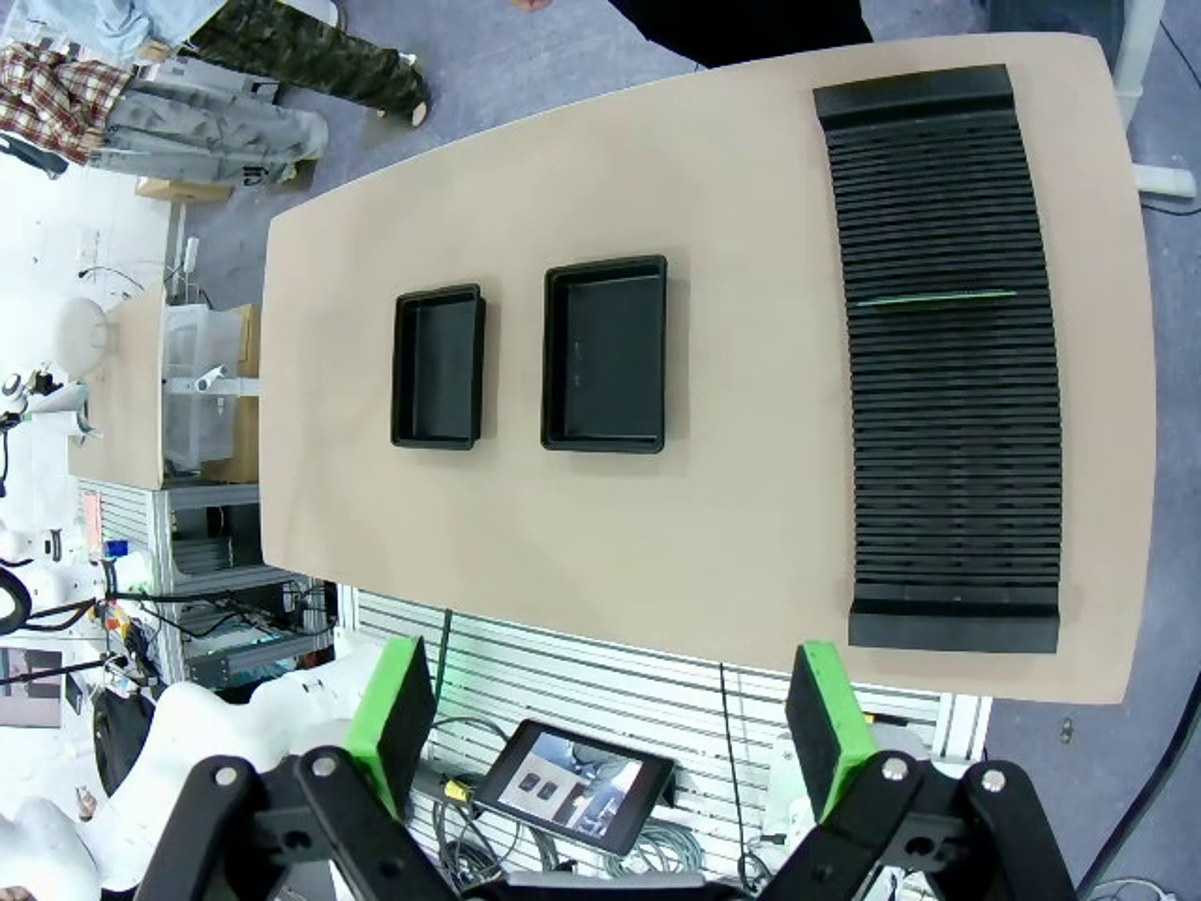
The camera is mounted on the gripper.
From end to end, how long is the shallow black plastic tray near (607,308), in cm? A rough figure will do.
The overall length of the shallow black plastic tray near (607,308) works out to 19 cm.
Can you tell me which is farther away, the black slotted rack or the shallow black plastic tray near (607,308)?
Ranking the black slotted rack and the shallow black plastic tray near (607,308) by depth, the farther comes out as the shallow black plastic tray.
